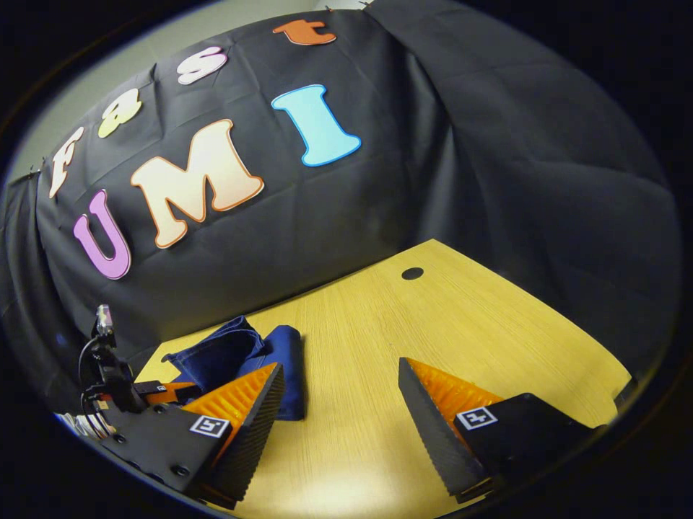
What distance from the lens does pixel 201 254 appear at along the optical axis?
1.939ft

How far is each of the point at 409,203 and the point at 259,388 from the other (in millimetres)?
663

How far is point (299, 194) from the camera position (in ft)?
1.956

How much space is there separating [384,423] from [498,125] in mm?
830

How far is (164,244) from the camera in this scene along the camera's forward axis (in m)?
0.546

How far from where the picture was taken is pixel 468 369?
0.885ft

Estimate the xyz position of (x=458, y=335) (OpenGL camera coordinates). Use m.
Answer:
(0.189, -0.144, -0.340)

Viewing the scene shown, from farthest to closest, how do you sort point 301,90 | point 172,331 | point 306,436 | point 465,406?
1. point 172,331
2. point 301,90
3. point 306,436
4. point 465,406

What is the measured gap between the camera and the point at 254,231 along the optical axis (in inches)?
23.87

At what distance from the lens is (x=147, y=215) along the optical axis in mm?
501

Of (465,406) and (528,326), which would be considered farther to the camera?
(528,326)

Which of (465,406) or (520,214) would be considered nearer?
(465,406)

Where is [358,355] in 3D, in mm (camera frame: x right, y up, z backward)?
(23, -199, -393)

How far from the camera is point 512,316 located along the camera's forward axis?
0.314 meters

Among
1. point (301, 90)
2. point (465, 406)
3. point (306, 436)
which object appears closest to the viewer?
point (465, 406)

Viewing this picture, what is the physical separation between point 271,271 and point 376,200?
15.09 inches

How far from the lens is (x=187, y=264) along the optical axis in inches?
23.16

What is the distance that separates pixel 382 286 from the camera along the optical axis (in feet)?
1.899

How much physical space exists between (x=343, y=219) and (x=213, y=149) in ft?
1.496

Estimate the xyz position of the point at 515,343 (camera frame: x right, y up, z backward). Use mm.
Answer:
(263, -144, -265)

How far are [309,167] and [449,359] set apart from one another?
59.3cm

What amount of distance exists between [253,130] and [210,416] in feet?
2.337
